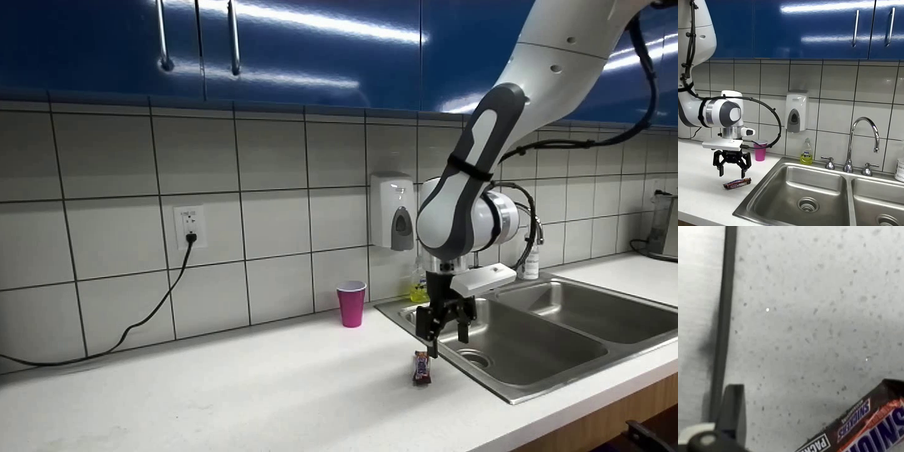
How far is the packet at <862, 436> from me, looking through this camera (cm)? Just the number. 22.4
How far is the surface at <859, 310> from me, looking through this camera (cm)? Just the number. 23.2
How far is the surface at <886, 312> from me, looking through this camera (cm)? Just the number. 23.2
